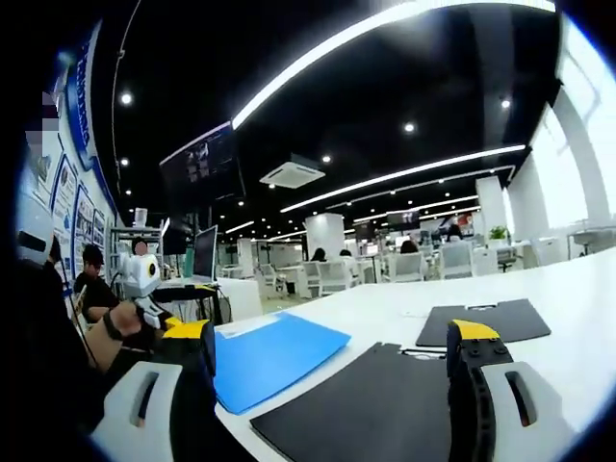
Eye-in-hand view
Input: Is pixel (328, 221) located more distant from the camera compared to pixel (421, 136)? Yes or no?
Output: yes
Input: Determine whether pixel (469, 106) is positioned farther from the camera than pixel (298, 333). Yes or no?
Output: yes
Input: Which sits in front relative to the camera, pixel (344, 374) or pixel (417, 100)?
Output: pixel (344, 374)
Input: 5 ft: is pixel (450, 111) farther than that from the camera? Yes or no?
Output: yes
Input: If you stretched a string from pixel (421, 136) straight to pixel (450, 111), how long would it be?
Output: 2.7 ft
